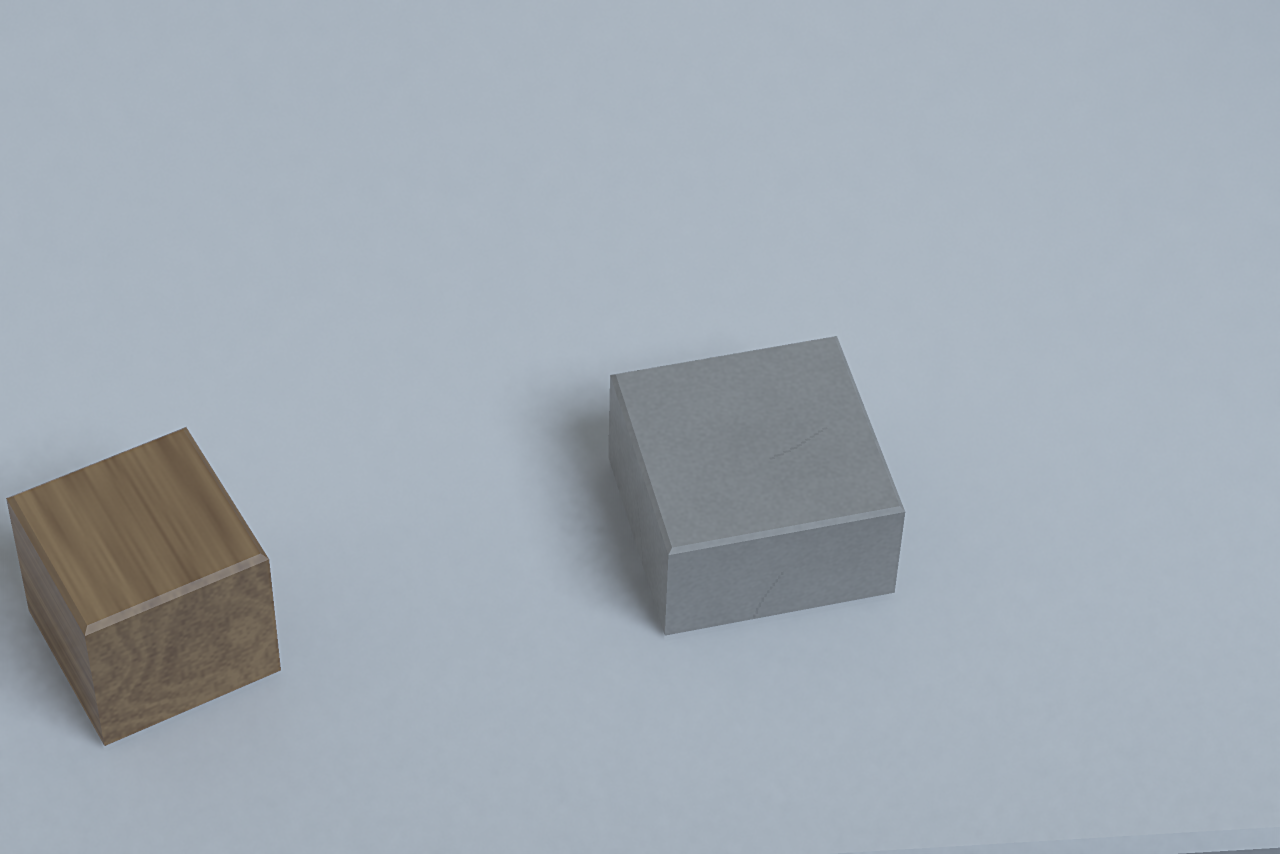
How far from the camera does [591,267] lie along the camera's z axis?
497 millimetres

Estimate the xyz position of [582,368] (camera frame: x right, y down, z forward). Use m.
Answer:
(-0.009, -0.009, 0.483)

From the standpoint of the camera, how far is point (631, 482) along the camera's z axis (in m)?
0.455

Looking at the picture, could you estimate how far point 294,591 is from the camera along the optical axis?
17.90 inches

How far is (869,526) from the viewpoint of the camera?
0.443 meters

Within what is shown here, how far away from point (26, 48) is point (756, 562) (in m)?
0.164

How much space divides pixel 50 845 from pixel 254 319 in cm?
9.7

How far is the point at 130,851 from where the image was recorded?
1.398 feet

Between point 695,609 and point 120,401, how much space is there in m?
0.094

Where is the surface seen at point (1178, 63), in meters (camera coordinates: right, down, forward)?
(0.088, -0.060, 0.530)

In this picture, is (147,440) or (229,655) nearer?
(229,655)

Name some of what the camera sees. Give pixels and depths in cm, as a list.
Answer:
- cube [146,584]: 42.2 cm

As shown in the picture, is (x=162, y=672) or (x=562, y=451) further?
(x=562, y=451)

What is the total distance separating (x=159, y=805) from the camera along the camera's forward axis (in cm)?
43.1

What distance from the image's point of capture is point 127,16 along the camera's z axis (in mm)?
532

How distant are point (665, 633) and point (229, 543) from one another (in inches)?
2.51

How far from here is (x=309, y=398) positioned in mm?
478
